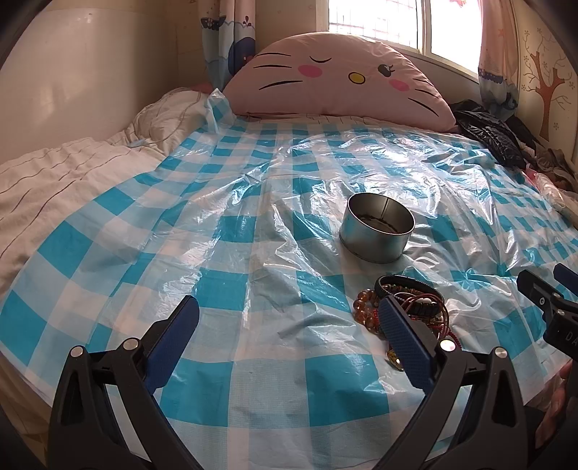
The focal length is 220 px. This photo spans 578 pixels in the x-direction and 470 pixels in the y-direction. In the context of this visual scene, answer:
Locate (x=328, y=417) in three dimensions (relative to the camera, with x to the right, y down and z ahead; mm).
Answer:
(29, 127, 115)

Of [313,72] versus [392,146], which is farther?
[313,72]

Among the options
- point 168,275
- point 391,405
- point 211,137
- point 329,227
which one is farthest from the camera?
point 211,137

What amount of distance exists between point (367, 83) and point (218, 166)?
0.728 m

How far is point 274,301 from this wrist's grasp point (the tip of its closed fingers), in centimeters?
8.4

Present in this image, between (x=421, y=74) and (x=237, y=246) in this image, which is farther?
(x=421, y=74)

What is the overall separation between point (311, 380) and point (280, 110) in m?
0.940

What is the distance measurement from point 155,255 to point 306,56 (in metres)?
0.944

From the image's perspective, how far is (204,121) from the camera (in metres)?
0.606

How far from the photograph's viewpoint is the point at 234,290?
0.730ft

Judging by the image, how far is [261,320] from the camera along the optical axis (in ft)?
0.627

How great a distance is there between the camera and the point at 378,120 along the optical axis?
0.794 m

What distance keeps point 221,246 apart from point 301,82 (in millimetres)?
810

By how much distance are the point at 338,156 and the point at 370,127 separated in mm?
347

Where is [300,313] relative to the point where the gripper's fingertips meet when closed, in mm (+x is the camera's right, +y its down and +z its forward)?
(11, 33, 54)

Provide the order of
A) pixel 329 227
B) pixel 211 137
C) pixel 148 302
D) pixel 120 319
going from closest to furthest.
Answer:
pixel 120 319, pixel 148 302, pixel 329 227, pixel 211 137

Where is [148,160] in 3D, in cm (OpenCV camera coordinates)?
(-31.6, -17.2, 41.6)

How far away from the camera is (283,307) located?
198 mm

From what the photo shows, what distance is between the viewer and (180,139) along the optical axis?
21.59 inches

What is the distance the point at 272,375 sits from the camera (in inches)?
5.53

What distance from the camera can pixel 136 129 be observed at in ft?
1.928

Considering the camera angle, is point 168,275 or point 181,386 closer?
point 181,386

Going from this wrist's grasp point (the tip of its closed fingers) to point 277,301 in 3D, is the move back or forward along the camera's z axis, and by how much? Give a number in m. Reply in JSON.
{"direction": "forward", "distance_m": 0.076}

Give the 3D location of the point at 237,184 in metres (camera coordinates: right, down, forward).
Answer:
(-0.091, -0.092, 0.392)

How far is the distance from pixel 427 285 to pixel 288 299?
15.2cm

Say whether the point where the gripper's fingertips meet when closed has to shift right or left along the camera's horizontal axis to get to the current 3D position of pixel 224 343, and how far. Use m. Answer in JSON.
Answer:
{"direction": "left", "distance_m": 0.053}

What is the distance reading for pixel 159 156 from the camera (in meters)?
0.462
